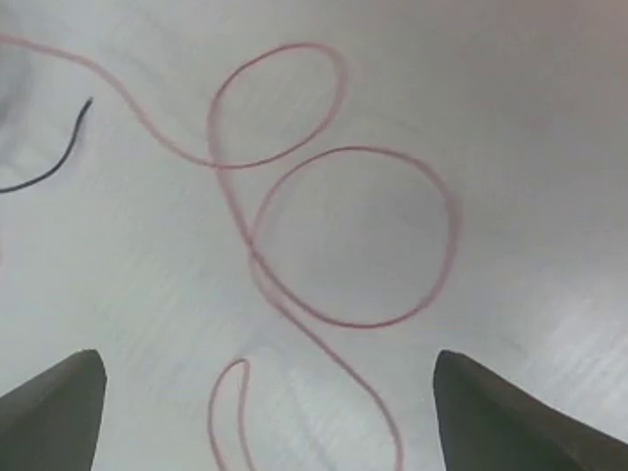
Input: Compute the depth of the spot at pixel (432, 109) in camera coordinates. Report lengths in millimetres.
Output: ~273 mm
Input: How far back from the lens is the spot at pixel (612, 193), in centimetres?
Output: ~26.0 cm
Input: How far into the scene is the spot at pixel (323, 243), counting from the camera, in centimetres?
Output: ~28.5 cm
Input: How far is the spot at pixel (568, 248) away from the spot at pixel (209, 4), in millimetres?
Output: ~171 mm
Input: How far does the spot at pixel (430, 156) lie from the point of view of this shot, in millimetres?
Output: ~274 mm
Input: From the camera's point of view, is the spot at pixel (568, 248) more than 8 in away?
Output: yes
